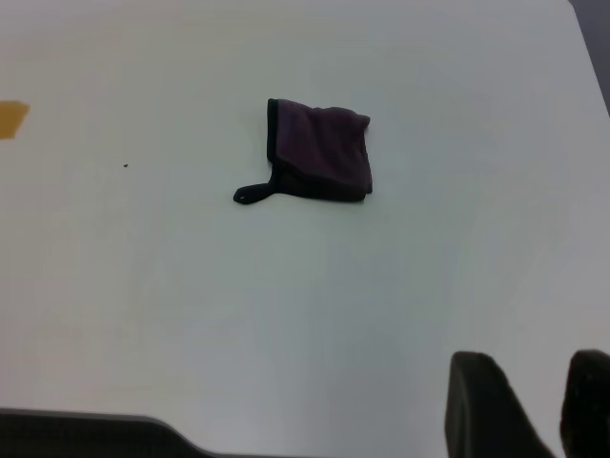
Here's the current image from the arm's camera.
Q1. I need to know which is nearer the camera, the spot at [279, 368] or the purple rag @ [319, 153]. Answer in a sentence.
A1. Pretty sure it's the spot at [279, 368].

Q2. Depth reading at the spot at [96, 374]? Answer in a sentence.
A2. Its depth is about 47.1 centimeters.

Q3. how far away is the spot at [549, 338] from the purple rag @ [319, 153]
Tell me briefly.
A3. Somewhere around 27.3 centimeters.

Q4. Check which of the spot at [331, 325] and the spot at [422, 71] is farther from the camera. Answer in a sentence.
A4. It's the spot at [422, 71].

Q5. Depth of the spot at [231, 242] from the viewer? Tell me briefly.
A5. 54.4 centimeters.

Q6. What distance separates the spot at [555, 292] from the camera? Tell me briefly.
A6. Roughly 53.8 centimeters from the viewpoint.

